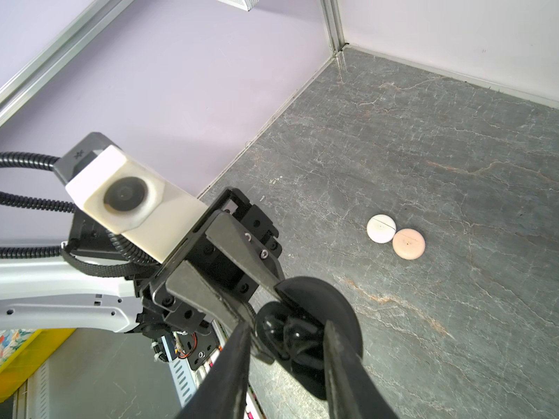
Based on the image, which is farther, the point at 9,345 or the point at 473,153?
the point at 9,345

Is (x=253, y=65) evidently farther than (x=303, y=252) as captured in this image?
Yes

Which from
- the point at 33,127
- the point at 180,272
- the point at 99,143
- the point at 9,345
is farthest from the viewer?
the point at 9,345

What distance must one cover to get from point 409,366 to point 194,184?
2.053 ft

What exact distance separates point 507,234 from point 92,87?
2.516 ft

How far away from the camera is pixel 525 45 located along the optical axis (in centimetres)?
39.3

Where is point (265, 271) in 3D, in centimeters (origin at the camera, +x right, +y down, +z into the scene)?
(-0.8, 3.4, 14.1)

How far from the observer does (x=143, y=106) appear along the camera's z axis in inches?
20.49

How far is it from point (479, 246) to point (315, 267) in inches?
10.51

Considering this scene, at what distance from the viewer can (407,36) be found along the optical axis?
0.546 meters

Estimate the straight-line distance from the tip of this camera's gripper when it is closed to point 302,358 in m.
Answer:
0.017

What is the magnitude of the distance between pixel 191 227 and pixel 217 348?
0.388 metres

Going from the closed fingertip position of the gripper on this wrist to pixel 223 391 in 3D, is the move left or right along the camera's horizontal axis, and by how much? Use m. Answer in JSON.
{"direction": "left", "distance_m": 0.018}

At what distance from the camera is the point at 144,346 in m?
0.547

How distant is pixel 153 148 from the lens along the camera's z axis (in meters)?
0.577

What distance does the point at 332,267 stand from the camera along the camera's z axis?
44.7cm

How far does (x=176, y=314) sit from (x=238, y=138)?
58.8 cm

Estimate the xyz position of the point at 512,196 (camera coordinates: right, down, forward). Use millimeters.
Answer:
(377, -20, 369)

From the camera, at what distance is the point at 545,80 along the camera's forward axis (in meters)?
0.403

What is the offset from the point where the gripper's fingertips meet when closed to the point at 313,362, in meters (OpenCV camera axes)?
(0.012, 0.013, 0.006)

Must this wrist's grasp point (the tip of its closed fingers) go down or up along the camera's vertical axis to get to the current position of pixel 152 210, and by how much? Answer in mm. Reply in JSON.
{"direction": "up", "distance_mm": 48}

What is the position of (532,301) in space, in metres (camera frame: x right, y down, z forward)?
(0.346, 0.117, 0.315)

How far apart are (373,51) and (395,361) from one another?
2.244 feet

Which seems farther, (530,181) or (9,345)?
(9,345)

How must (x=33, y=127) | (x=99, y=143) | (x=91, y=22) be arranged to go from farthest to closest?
(x=33, y=127) → (x=91, y=22) → (x=99, y=143)

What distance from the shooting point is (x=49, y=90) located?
42.9 cm

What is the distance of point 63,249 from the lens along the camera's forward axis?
0.209m
